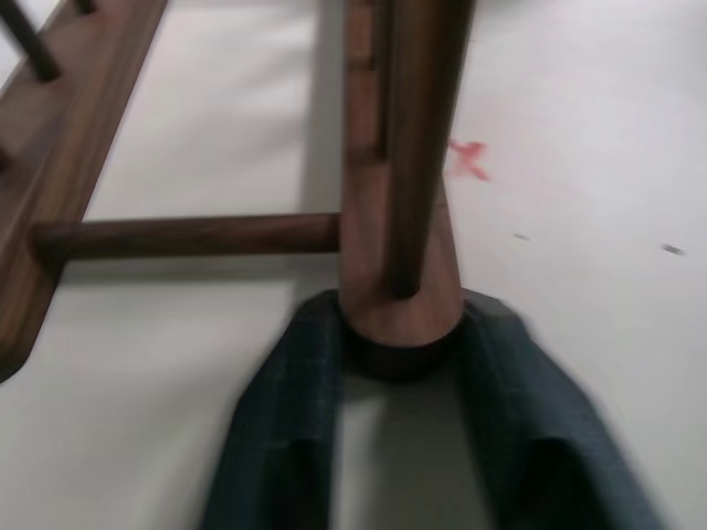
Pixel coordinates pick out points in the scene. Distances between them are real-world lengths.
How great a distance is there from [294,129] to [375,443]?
0.307ft

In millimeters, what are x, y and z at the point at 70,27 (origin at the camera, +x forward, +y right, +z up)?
(149, -99, 84)

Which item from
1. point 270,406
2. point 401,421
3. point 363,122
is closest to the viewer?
point 270,406

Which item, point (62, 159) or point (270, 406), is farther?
point (62, 159)

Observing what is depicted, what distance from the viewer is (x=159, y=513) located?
0.078 meters

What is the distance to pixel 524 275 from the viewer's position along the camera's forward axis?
0.100 metres

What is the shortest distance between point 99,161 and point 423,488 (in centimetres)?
12.7

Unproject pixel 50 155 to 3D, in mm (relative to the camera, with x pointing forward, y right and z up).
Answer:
(115, -81, 30)

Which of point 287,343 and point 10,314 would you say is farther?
point 10,314

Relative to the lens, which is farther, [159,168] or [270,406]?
[159,168]

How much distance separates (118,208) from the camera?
0.120 metres

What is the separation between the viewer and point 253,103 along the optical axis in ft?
0.459

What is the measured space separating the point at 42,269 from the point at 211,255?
0.043m

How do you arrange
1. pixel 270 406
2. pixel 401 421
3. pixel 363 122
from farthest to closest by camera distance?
pixel 363 122, pixel 401 421, pixel 270 406

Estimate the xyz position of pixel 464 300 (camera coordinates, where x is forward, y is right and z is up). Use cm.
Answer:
(8.5, 2.2, -0.7)

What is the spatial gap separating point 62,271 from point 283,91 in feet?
0.279

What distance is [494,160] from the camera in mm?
122

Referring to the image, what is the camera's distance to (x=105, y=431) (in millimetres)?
87

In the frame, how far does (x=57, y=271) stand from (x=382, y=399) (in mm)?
88

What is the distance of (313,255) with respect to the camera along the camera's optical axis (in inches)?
4.28

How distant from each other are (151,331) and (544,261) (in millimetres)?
93

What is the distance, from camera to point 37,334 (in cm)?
10.2

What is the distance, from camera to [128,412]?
0.088 metres
